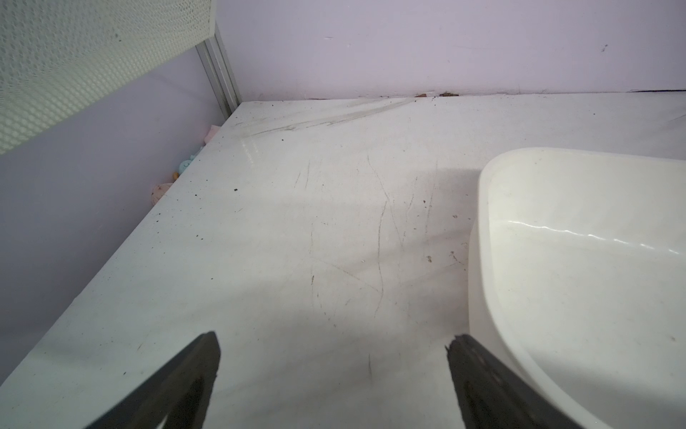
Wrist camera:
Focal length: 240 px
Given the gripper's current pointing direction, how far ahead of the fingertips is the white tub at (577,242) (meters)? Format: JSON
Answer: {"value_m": 0.102}
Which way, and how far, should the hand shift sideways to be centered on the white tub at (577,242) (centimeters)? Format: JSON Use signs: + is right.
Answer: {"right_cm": 19.7}
